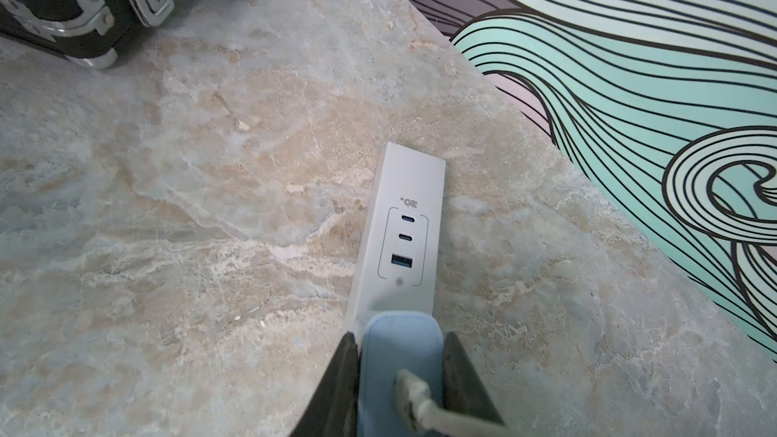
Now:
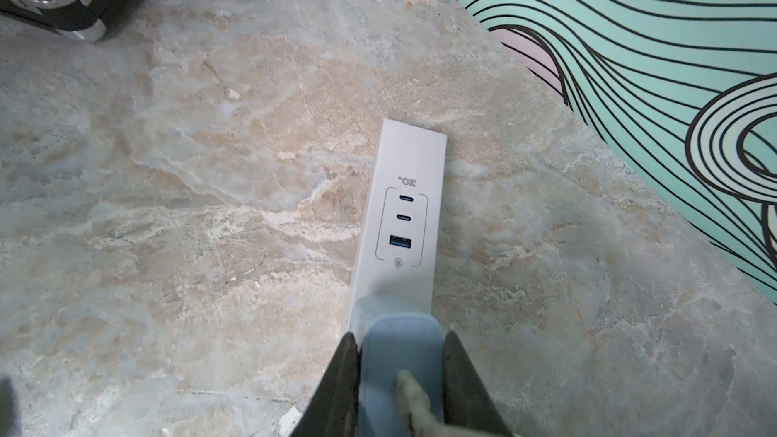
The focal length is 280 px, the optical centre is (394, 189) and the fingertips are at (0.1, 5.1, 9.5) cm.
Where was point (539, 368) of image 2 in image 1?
[544, 407]
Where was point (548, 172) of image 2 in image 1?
[542, 209]
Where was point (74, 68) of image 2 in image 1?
[79, 94]
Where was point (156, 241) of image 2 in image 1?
[156, 278]
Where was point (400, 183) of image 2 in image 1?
[402, 203]
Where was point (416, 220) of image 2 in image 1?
[417, 240]
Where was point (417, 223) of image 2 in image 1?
[418, 243]
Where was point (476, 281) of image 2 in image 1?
[481, 317]
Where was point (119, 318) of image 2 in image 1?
[110, 364]
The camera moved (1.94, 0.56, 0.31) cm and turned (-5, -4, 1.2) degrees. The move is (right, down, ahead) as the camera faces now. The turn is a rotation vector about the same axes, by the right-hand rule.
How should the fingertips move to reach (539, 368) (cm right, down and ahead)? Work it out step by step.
Same point in image 1: (544, 407)
Lens distortion: small
With the camera's turn undone = (544, 407) rotated by (5, 4, -1.2) degrees = (564, 375)
Shift in x = 564 - 539 = 25 px
Pixels from centre = 564 - 394 = 170 px
Depth = (focal length * move right - pixels from centre * move ahead) / shift = (280 * 1.94 - 170 * 0.31) / 25 = (543.2 - 52.7) / 25 = 490.5 / 25 = 19.6 cm
Right of the camera ~ 10.1 cm
Down from the camera ~ 11.8 cm
Offset = (right, down, depth) - fingertips = (10.1, 11.8, 19.6) - (0.1, 5.1, 9.5) = (10.0, 6.7, 10.1) cm
Would the fingertips close on that exact spot? no
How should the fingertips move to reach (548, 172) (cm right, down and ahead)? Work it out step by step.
Same point in image 1: (542, 209)
Lens distortion: small
With the camera's turn undone = (542, 209) rotated by (5, 4, -1.2) degrees = (568, 181)
Shift in x = 568 - 548 = 20 px
Pixels from centre = 568 - 394 = 174 px
Depth = (focal length * move right - pixels from centre * move ahead) / shift = (280 * 1.94 - 174 * 0.31) / 20 = (543.2 - 53.94) / 20 = 489.26 / 20 = 24.5 cm
Right of the camera ~ 13.4 cm
Down from the camera ~ -1.3 cm
Offset = (right, down, depth) - fingertips = (13.4, -1.3, 24.5) - (0.1, 5.1, 9.5) = (13.3, -6.4, 15.0) cm
Would the fingertips close on that exact spot? no
